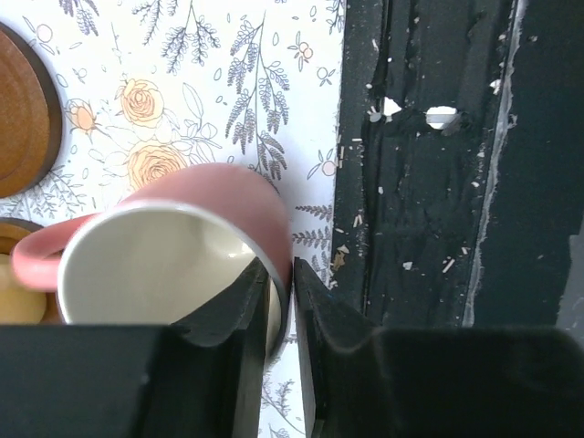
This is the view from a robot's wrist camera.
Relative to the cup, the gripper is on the right.
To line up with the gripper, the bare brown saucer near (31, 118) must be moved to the right in this image.
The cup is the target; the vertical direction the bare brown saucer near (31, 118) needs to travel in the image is down.
